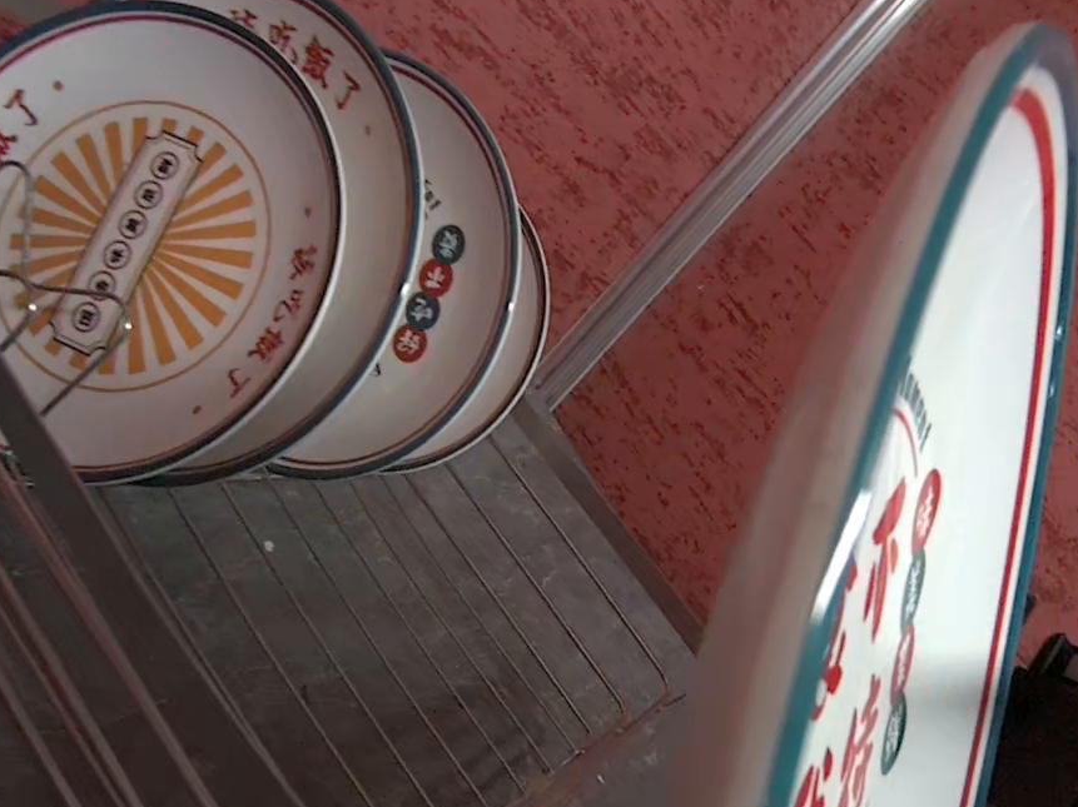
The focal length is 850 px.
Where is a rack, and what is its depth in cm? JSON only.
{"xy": [316, 683], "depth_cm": 39.1}
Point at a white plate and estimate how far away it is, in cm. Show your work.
Position in the image: (124, 168)
Endpoints: (34, 27), (261, 399)
Size in pixels = sqrt((261 - 34)^2 + (399 - 27)^2) = 436 px
True size ≈ 17.2 cm
Depth = focal length * true size / size in pixels = 850 * 17.2 / 436 = 33.5 cm
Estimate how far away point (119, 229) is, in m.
0.328
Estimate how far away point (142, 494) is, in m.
0.386
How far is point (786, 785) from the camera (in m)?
0.069
